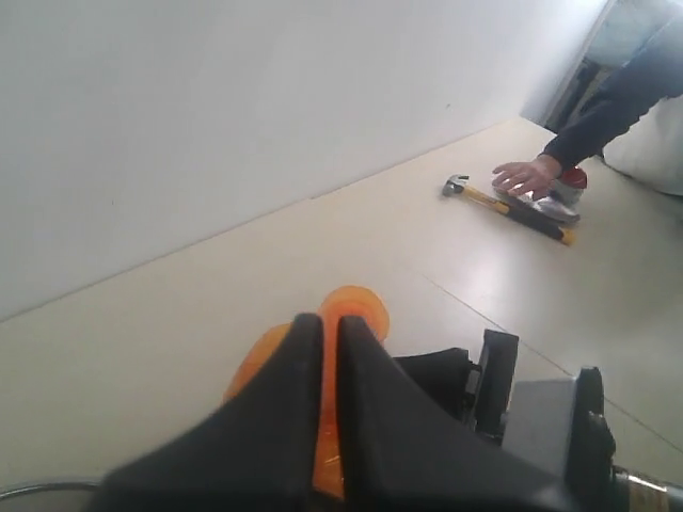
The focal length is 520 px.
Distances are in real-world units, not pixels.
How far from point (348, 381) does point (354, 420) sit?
1.3 cm

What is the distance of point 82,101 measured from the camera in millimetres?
421

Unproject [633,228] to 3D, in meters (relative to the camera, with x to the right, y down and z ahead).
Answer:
(0.661, -0.008, 1.195)

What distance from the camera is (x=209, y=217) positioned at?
64.7 centimetres

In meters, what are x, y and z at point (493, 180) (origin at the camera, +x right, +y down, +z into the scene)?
(0.324, -0.108, 1.111)

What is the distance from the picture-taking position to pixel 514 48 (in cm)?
123.4

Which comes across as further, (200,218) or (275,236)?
(275,236)

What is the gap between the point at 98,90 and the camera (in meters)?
0.426

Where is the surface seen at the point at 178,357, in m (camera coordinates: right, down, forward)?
(-0.154, 0.120, 0.503)

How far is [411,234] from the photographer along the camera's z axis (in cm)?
85.1

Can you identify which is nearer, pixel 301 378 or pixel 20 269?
pixel 301 378

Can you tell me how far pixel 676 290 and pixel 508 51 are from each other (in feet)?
2.027

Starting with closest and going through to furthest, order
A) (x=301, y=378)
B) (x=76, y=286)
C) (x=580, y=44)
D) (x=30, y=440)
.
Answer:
1. (x=301, y=378)
2. (x=30, y=440)
3. (x=76, y=286)
4. (x=580, y=44)

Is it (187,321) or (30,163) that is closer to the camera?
(30,163)

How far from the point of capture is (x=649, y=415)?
66.3cm

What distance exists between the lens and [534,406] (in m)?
0.194

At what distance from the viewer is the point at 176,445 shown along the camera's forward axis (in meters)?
0.065

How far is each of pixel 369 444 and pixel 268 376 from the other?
28 mm

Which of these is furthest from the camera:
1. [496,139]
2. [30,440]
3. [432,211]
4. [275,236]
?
[496,139]

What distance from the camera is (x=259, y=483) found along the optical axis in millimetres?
53

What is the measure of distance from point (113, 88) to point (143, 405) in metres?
0.268

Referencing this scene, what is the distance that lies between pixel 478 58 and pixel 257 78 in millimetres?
657

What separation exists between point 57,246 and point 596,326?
2.380 ft
